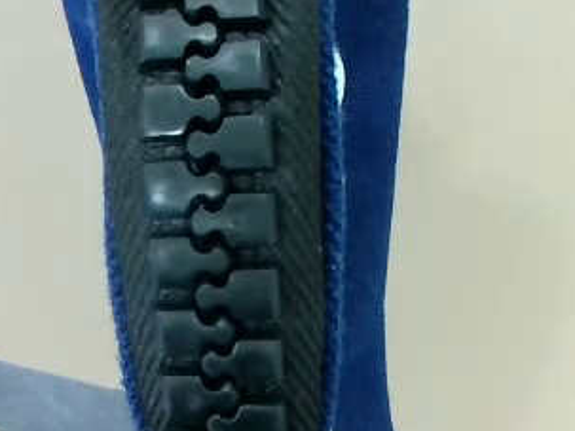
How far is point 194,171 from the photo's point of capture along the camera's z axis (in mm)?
65

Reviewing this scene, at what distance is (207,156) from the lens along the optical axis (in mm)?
65

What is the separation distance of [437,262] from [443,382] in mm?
82

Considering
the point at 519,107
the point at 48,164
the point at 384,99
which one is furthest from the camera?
the point at 48,164

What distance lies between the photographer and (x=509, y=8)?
0.359m

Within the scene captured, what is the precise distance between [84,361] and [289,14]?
0.419m

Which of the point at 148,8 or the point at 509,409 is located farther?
the point at 509,409

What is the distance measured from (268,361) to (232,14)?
0.113ft

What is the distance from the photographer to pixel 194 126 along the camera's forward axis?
65 mm

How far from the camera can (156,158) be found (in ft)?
0.214

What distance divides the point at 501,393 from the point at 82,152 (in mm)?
306

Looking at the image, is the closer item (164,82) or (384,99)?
(164,82)

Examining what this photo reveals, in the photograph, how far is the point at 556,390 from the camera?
0.422m

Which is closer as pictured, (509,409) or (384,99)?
(384,99)

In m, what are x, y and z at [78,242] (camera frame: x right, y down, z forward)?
(-0.131, 0.016, 0.418)

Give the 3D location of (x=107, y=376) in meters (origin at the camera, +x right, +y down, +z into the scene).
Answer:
(-0.121, 0.109, 0.445)

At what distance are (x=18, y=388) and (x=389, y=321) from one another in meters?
1.396

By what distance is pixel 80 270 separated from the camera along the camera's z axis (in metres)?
0.424

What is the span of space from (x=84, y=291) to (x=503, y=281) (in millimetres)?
263

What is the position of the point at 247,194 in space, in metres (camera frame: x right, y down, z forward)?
(-0.004, -0.002, 0.065)

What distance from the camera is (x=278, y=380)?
7.0cm

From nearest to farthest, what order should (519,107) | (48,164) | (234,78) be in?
(234,78) → (519,107) → (48,164)

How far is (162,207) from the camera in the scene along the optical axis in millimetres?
66
